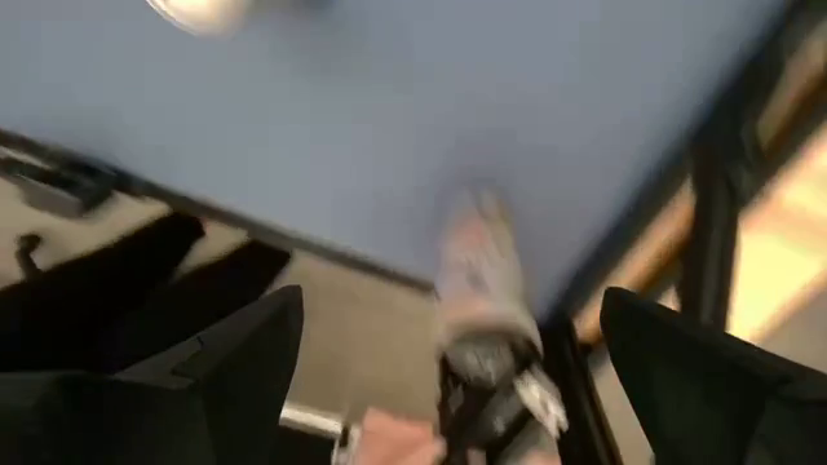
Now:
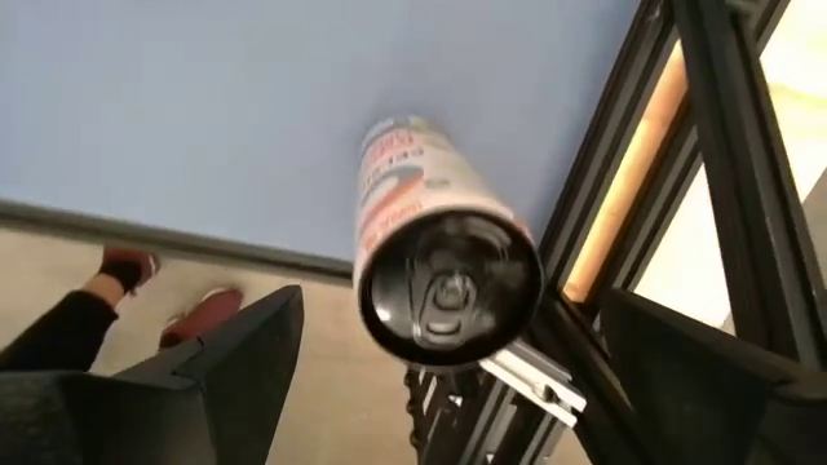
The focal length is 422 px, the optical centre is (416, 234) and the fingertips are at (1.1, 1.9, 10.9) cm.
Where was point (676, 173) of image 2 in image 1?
[664, 285]
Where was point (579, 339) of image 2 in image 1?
[572, 371]
